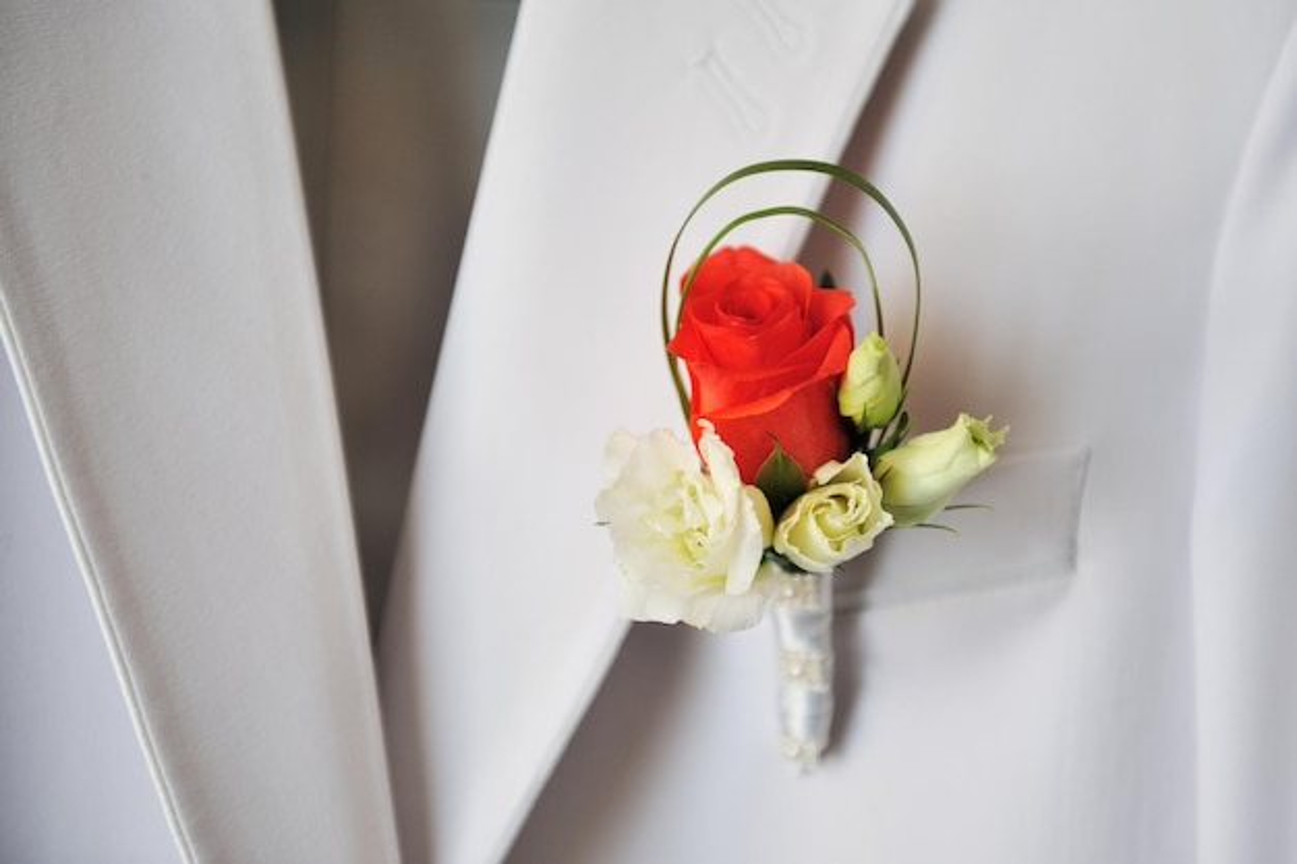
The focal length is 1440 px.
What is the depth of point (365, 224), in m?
0.423
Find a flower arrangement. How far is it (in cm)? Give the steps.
Position in the image: (777, 454)
Opposite edges: (786, 753), (806, 160)
Size in the image = √((806 − 786)² + (753 − 160)²) = 593 px
Actual size ≈ 12.0 cm
Depth = focal length × actual size / size in the image = 1440 × 12.0 / 593 = 29.1 cm
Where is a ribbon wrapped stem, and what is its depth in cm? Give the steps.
Position in the image: (804, 664)
Opposite edges: (802, 572), (806, 769)
Size in the image = √((806 − 802)² + (769 − 572)²) = 197 px
Actual size ≈ 4.6 cm
Depth = focal length × actual size / size in the image = 1440 × 4.6 / 197 = 33.6 cm
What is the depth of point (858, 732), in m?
0.362
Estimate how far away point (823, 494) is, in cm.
29.0
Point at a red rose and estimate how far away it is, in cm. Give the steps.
Position in the image: (765, 359)
Opposite edges: (732, 249), (806, 473)
Size in the image = √((806 − 732)² + (473 − 249)²) = 236 px
Actual size ≈ 4.8 cm
Depth = focal length × actual size / size in the image = 1440 × 4.8 / 236 = 29.3 cm
